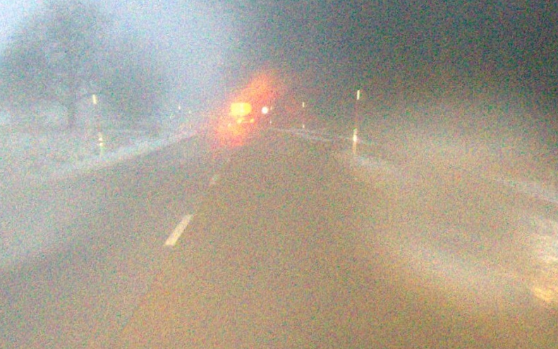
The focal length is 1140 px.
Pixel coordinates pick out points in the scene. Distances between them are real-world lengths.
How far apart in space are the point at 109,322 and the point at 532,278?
13.7 ft

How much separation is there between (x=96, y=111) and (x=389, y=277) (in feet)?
97.7

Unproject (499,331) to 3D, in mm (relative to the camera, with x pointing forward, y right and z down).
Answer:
(8326, 1598, 1083)

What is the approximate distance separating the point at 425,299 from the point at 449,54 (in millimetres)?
34371

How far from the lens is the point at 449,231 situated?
15.1 meters

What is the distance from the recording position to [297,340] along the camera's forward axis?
8001mm

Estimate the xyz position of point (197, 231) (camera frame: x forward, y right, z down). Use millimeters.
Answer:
(15013, -1060, 709)

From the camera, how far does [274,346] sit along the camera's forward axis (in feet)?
25.6

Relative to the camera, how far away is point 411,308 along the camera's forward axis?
9338mm

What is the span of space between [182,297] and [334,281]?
1634 mm

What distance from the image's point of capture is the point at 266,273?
11.5 m

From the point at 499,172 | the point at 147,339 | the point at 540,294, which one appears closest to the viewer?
the point at 147,339

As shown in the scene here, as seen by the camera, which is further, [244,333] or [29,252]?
[29,252]

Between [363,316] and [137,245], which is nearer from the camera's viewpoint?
[363,316]

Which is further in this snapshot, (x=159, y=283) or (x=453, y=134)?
(x=453, y=134)

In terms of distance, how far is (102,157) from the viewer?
4012 centimetres

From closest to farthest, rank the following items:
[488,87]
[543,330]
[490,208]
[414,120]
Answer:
1. [543,330]
2. [490,208]
3. [488,87]
4. [414,120]

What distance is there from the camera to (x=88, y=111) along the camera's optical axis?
3984cm

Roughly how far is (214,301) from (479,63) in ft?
91.1

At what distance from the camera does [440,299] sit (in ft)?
32.1

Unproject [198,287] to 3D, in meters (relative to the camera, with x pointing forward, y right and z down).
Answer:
(10.33, -0.72, 0.97)

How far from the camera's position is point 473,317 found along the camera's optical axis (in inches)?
352

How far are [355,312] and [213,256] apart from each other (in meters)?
3.82
